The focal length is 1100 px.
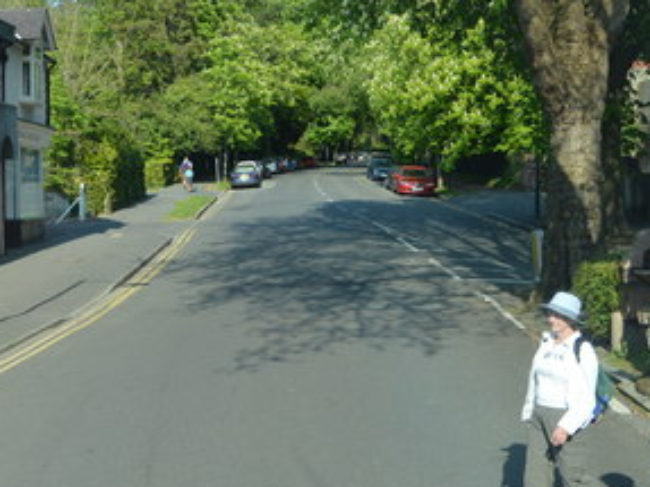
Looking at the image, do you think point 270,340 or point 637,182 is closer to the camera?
point 270,340

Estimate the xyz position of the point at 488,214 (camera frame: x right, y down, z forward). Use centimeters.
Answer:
(646, -122, 4552)

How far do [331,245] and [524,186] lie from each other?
3230 centimetres

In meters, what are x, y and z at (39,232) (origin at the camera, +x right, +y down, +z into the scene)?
(-9.06, -0.34, 34.16)

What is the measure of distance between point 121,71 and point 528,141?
3477 cm

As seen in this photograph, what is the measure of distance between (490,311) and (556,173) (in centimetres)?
259

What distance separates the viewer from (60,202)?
45478 mm

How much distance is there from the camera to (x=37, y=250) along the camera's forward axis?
31.4 metres

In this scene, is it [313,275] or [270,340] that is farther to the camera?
[313,275]

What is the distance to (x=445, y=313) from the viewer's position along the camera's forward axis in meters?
18.9

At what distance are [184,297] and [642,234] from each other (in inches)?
376

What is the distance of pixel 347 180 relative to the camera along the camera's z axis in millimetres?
74828

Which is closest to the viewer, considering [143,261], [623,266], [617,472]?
[617,472]

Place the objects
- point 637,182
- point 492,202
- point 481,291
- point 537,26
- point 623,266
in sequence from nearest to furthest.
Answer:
point 623,266
point 537,26
point 481,291
point 637,182
point 492,202

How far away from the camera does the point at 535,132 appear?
3243cm

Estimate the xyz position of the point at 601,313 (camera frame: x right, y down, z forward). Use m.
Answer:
(3.65, 0.92, 15.44)

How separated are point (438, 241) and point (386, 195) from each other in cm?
2439

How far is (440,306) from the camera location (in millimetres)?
19747

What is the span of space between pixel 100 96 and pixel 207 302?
119 ft

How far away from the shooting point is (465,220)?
42.2 metres

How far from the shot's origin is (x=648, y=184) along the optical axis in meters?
41.2

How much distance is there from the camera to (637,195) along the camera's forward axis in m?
41.6

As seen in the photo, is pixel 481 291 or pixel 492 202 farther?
pixel 492 202
